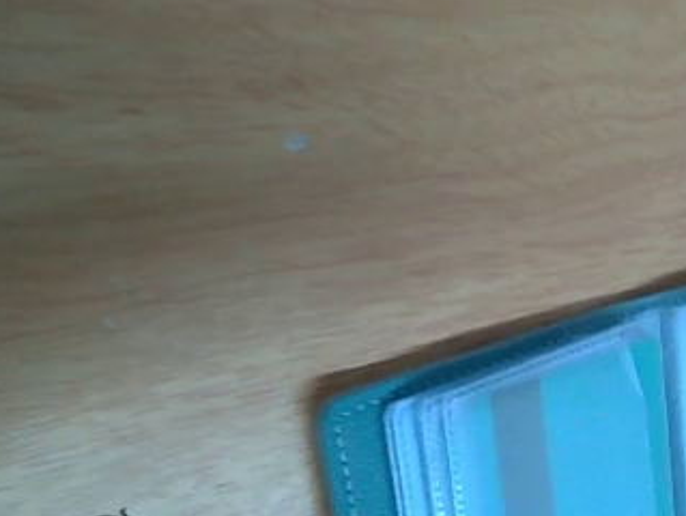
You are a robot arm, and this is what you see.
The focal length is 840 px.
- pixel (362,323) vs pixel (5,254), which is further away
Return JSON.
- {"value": "pixel (362,323)"}
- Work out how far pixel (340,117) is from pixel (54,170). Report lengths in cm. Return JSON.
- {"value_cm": 4.9}
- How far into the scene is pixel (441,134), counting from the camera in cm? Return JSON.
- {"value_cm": 16.5}
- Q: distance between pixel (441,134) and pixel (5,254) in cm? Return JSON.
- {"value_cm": 8.0}
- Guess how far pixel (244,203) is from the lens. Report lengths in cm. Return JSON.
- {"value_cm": 15.1}
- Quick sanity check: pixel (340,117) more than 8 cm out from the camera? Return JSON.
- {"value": true}
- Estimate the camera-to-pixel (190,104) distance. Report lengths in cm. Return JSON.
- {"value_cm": 14.6}
